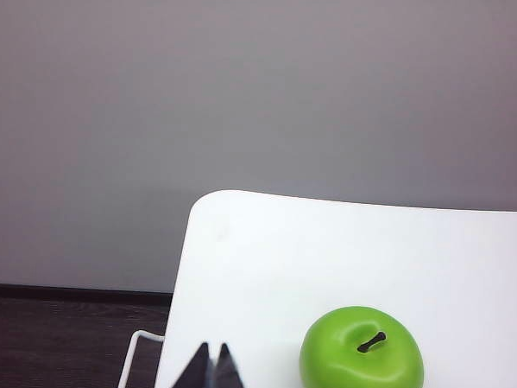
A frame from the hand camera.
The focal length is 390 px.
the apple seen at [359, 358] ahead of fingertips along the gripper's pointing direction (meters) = 0.104
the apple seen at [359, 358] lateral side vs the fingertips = right
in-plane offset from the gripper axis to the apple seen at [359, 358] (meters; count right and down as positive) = [0.076, 0.126]
